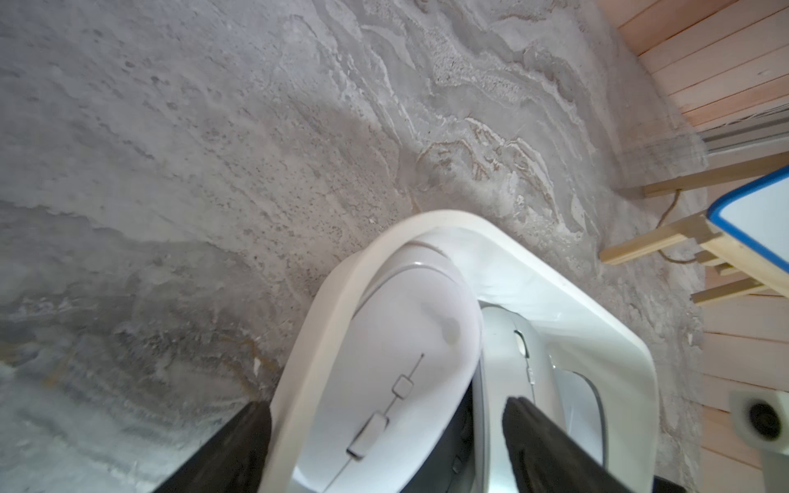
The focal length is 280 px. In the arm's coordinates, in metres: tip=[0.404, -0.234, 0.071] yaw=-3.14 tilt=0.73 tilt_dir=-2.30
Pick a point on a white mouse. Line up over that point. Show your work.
White mouse: pixel (404, 367)
Going straight down, the gripper lands at: (387, 408)
Error right in the image ≈ 0.004 m
Error up in the image ≈ 0.014 m
Image right, in the arm's axes = (cos(yaw), sin(yaw)) = (cos(-3.14), sin(-3.14)) = (-1.000, -0.002)
Image up, in the arm's axes = (-sin(yaw), cos(yaw)) = (0.002, -1.000)
Move = error right × image right + error up × image up = 0.004 × (-1.000, -0.002) + 0.014 × (0.002, -1.000) = (-0.004, -0.014) m
New position = tip + move = (0.404, -0.234) + (-0.004, -0.014) = (0.400, -0.248) m
Distance to move = √((-0.004)² + (-0.014)²) = 0.015 m
Lined up already (within 0.02 m)? 0.015 < 0.02, so yes
